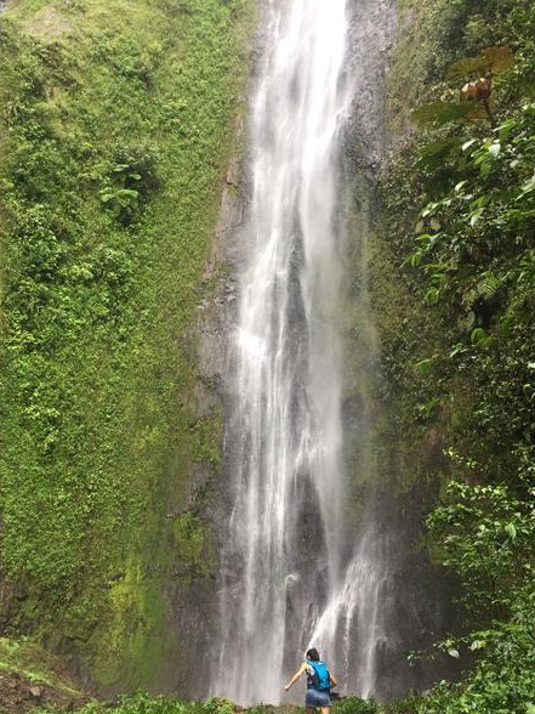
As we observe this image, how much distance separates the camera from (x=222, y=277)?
16917mm

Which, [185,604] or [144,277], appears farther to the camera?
[144,277]

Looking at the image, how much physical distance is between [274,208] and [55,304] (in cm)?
727

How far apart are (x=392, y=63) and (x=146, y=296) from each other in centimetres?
998

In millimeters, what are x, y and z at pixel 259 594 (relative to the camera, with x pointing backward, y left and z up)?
(-12533, 187, -5017)

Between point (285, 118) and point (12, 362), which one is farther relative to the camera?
point (285, 118)

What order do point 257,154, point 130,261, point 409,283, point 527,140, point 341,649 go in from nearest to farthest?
point 527,140
point 341,649
point 409,283
point 130,261
point 257,154

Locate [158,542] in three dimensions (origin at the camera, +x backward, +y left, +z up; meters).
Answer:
(-12.97, 2.41, -4.07)

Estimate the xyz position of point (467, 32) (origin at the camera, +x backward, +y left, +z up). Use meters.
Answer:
(-13.51, -4.50, 7.31)

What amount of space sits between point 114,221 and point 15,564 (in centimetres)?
944

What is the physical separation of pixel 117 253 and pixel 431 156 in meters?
12.6

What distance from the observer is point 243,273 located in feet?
55.6

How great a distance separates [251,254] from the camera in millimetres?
17338

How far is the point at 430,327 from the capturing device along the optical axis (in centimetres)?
1275

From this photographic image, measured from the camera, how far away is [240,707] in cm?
1012

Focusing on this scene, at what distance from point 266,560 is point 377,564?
240cm

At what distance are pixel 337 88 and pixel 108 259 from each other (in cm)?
940

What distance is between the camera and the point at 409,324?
1337 cm

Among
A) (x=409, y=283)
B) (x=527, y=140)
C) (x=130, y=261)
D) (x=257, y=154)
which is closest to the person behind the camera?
(x=527, y=140)

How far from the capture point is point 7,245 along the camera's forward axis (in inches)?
571

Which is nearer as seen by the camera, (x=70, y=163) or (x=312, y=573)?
(x=312, y=573)

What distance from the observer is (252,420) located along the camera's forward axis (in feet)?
47.6

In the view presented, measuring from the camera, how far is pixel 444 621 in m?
10.6
